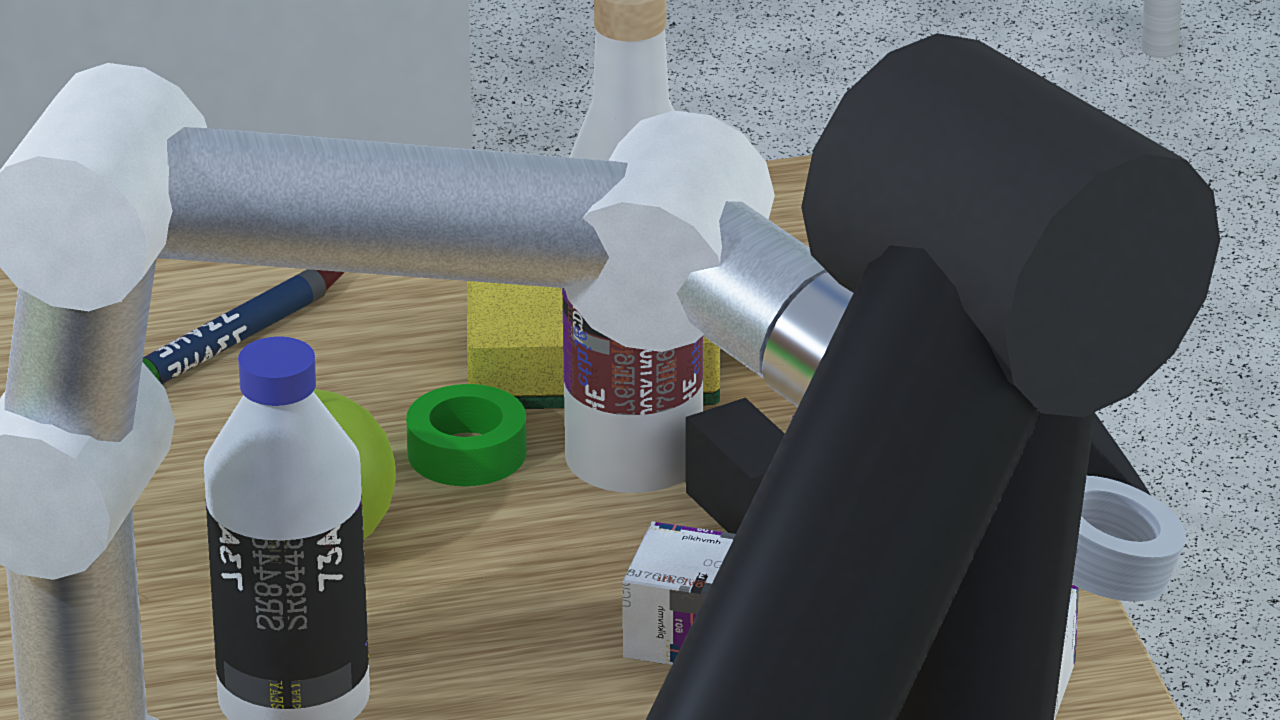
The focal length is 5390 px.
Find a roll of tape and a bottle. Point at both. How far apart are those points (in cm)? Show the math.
Roll of tape: pixel (471, 452), depth ≈ 231.5 cm
Bottle: pixel (286, 547), depth ≈ 212.1 cm
Offset across the image ≈ 7.5 cm
Depth offset = 231.5 - 212.1 = 19.4 cm
Total distance = sqrt(offset across the image^2 + depth offset^2) = sqrt(7.5^2 + 19.4^2) = 20.8 cm
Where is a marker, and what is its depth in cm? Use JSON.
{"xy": [239, 323], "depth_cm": 241.3}
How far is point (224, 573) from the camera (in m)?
2.14
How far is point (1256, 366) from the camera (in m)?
3.65
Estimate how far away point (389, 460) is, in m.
2.26
